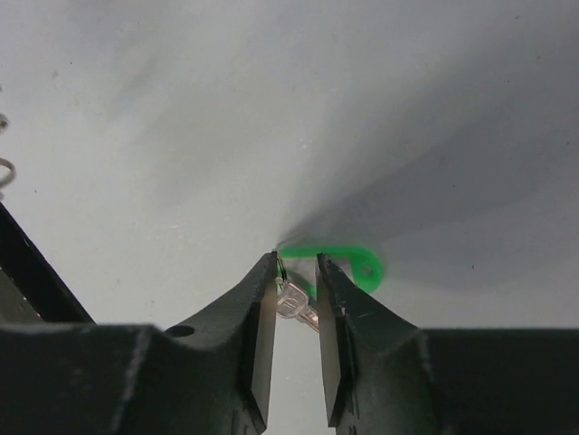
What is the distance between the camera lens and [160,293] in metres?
0.201

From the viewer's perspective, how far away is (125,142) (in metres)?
0.169

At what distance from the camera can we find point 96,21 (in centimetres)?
14.9

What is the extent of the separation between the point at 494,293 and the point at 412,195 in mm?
48

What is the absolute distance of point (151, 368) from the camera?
0.033m

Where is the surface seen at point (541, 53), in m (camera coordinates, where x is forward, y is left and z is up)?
(0.102, -0.071, 0.046)

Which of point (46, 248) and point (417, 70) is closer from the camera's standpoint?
point (417, 70)

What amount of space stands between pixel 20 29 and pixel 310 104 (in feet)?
0.444

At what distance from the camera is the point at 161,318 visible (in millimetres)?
209

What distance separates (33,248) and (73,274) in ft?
0.104

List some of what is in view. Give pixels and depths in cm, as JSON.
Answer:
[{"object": "green-tagged key", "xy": [297, 302], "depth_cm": 16.9}]

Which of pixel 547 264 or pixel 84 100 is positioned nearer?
pixel 547 264

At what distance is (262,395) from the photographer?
3.27 inches

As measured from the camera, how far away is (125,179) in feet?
0.582

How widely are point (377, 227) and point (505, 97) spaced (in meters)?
0.060

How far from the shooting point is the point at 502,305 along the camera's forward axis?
13.5 cm

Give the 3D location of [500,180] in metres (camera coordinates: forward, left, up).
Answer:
(0.119, -0.068, 0.012)
